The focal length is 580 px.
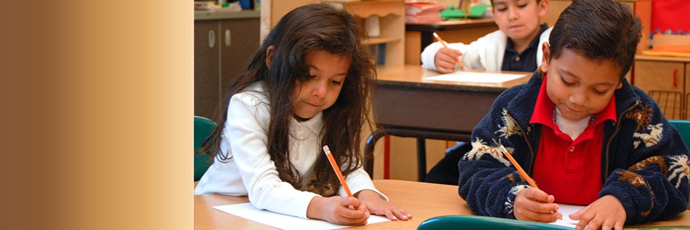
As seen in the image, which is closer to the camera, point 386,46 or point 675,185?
point 675,185

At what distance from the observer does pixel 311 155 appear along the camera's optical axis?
3.85ft

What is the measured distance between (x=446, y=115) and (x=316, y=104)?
1.02 metres

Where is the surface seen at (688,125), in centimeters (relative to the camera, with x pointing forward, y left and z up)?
(126, -74, -2)

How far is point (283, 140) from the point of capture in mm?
1106

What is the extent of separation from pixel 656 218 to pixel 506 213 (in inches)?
9.8

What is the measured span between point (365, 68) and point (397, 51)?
75.0 inches

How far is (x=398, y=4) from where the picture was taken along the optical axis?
301 centimetres

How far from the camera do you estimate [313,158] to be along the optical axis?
117 centimetres

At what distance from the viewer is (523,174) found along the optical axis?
0.92m

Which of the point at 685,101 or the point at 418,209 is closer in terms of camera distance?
the point at 418,209

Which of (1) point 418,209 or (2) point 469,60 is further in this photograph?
(2) point 469,60

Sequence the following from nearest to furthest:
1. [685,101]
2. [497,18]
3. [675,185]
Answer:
1. [675,185]
2. [497,18]
3. [685,101]

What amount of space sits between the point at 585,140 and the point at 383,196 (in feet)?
1.24

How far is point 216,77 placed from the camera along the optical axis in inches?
143

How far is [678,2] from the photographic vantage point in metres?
4.05

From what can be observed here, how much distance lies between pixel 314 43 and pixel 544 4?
5.49 feet

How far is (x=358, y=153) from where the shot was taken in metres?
1.21

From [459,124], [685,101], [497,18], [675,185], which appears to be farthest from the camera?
[685,101]

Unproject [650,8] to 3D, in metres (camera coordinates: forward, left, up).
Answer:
(4.11, -2.16, 0.75)

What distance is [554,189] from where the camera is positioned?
42.2 inches

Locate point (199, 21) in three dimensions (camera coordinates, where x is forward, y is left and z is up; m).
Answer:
(3.46, 0.87, 0.56)

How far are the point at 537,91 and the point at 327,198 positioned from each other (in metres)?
0.43
